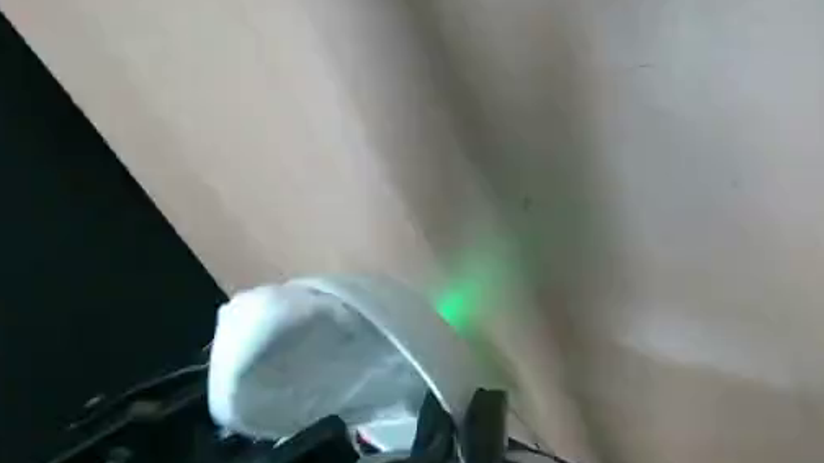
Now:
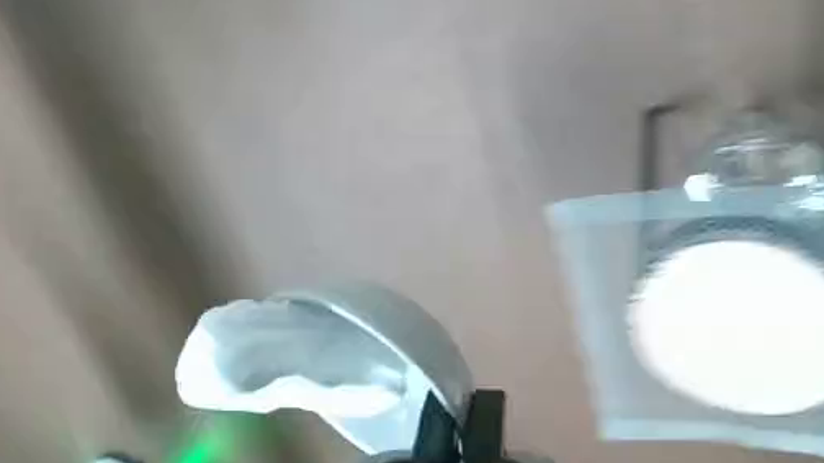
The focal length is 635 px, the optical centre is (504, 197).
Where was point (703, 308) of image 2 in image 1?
out of view
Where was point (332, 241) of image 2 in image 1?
[676, 51]
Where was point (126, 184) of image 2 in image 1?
[414, 6]
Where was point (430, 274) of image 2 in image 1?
[818, 85]
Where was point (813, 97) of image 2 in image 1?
out of view
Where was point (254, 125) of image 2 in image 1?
out of view
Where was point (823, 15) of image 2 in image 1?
out of view
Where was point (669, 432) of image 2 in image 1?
out of view
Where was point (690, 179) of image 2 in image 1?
out of view
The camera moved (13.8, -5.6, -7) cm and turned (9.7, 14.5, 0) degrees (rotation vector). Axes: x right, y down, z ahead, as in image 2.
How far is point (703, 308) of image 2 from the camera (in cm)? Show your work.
In image 1: out of view, so can't triangulate
Estimated depth: about 22.6 cm
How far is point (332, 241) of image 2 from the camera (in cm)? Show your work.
In image 1: (676, 51)
Lens distortion: small
Corrected for the turn = (676, 51) rotated by (-9.7, -14.5, 0) degrees = (509, 165)
Parallax in x = 509 - 332 = 177 px
Pixels from centre = 509 - 504 = 5 px
Depth = (focal length * move right - pixels from centre * move ahead) / parallax = (635 * 13.8 - 5 * (-7)) / 177 = (8763 - (-35)) / 177 = 8798 / 177 = 49.7 cm
